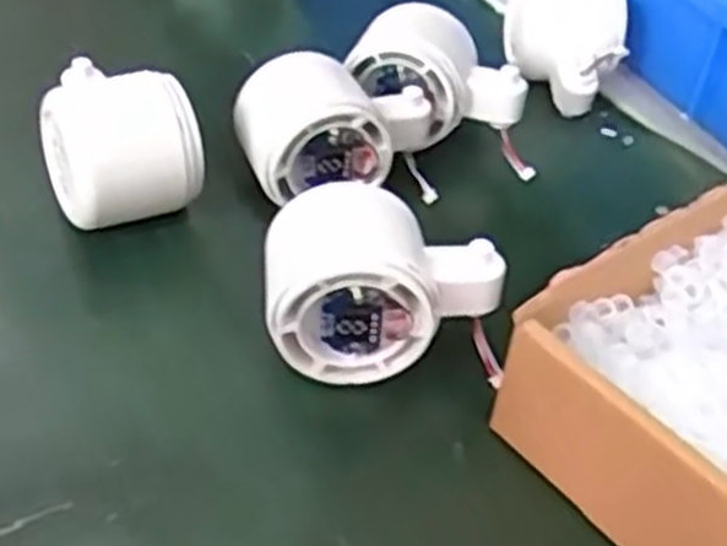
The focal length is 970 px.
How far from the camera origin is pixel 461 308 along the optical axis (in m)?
0.352

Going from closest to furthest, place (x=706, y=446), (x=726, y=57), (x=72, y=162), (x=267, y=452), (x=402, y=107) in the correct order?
(x=706, y=446) < (x=267, y=452) < (x=72, y=162) < (x=402, y=107) < (x=726, y=57)

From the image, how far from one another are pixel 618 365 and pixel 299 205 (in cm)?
12.4

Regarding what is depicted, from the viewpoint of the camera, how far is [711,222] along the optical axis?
0.379m

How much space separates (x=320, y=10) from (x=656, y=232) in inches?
13.06

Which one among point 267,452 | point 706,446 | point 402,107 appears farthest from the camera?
point 402,107

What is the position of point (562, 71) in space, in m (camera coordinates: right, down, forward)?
(0.101, -0.103, 0.498)

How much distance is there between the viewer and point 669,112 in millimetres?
529

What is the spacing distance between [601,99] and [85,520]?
0.353 metres

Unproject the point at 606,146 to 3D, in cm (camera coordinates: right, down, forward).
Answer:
(12.6, -6.6, 50.9)

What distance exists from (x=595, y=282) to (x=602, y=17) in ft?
0.663

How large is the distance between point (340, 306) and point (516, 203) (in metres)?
0.202

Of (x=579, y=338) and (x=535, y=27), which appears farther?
(x=535, y=27)

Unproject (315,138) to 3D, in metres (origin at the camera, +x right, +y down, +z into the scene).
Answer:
(-0.020, -0.055, 0.397)

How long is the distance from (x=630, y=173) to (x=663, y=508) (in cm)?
25.5

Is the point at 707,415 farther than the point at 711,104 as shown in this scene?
No

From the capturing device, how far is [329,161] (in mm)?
407

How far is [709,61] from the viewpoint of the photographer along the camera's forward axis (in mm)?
482

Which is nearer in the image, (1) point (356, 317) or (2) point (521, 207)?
(1) point (356, 317)

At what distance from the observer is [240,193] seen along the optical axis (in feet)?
1.378

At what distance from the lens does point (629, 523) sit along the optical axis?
296mm

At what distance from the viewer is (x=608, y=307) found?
34.9 cm

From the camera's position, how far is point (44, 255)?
393 mm
